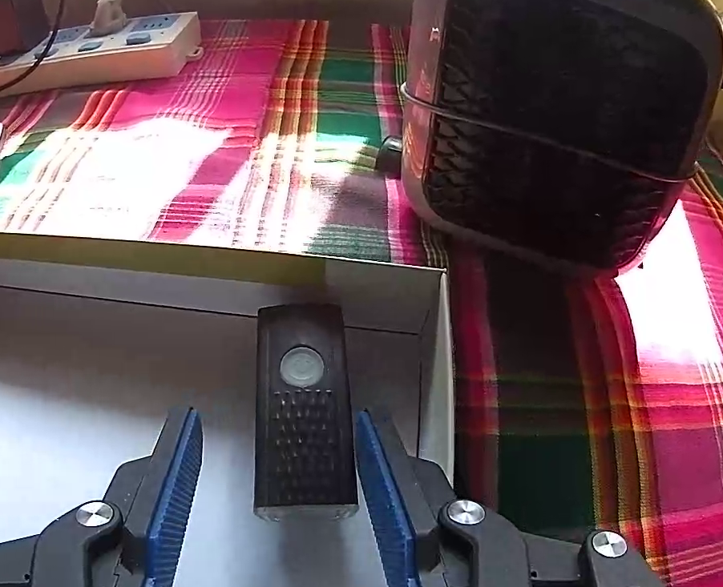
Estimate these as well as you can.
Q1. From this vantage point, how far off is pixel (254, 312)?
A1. Around 17.2 cm.

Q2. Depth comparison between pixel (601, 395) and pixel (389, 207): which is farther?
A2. Farther: pixel (389, 207)

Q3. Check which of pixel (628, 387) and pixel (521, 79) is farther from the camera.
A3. Pixel (628, 387), by depth.

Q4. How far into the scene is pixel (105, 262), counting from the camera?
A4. Around 15.8 cm.

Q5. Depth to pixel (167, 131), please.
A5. It's 25.4 cm away.

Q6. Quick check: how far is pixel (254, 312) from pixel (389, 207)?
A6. Somewhere around 8.6 cm.

